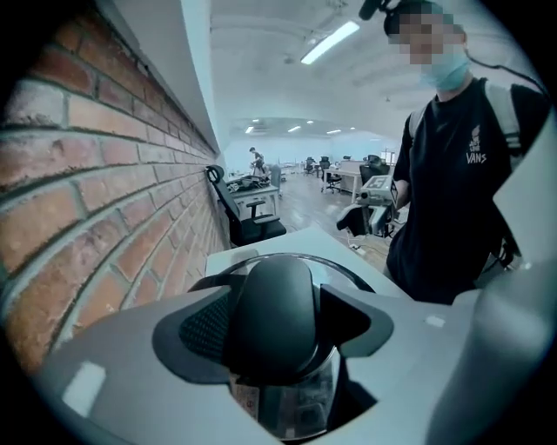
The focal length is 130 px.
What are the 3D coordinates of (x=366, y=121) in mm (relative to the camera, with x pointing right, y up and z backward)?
(2692, 3052, -2927)

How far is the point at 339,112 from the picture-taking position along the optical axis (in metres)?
2.701

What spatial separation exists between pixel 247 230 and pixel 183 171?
896mm

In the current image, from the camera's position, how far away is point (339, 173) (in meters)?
3.176

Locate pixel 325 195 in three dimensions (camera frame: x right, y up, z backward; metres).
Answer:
(1.357, 0.746, -3.600)

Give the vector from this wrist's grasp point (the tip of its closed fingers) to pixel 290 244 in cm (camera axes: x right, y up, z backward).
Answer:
(5.2, -5.4, -50.2)

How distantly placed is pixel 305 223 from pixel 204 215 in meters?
1.890

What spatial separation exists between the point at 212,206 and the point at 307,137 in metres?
5.093

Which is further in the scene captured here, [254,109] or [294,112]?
[294,112]

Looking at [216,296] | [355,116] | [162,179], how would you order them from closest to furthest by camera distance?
[216,296], [162,179], [355,116]

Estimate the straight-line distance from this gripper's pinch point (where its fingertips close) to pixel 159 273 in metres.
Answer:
0.273

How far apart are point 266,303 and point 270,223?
4.279 feet

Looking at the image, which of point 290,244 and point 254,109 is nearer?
point 290,244

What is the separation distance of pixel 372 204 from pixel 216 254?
2.108ft

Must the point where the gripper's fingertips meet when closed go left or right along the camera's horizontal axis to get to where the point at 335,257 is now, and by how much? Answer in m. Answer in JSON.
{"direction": "right", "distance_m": 0.230}

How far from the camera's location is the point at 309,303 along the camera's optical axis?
3.57 inches

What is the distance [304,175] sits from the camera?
523.6 cm

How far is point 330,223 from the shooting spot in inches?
89.47

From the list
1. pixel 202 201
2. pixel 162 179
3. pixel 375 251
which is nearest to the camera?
pixel 162 179

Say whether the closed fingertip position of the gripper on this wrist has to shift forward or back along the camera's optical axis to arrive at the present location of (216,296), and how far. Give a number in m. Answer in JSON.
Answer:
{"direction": "back", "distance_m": 0.027}

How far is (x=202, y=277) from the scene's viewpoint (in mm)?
437

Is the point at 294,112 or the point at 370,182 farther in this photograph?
the point at 294,112

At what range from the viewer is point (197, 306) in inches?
2.69

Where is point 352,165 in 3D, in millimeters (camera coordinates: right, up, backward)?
(2014, 1515, -3081)

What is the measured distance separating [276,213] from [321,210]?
1342 millimetres

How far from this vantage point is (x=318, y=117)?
2.670 meters

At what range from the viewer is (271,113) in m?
2.363
